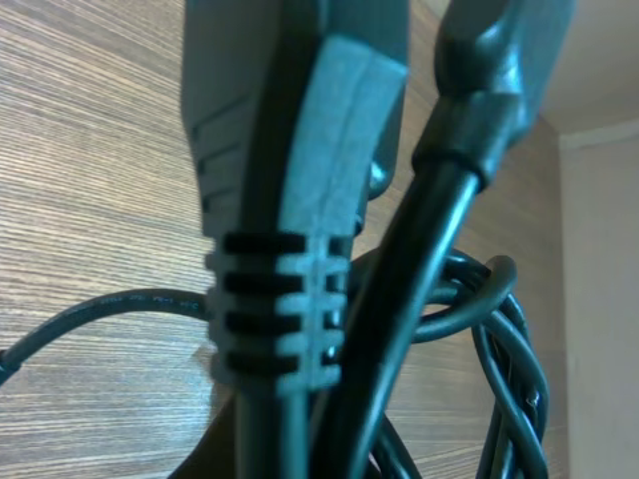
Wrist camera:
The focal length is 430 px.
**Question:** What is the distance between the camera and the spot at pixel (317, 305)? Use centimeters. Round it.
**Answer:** About 5 centimeters

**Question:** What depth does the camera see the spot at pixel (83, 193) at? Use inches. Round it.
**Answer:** About 9 inches

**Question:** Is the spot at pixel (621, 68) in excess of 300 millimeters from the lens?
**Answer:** Yes

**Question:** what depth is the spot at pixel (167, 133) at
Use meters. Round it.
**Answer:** About 0.27 meters

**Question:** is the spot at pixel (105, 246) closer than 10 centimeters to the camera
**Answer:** No

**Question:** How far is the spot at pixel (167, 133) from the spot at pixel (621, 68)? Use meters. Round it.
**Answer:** About 0.65 meters

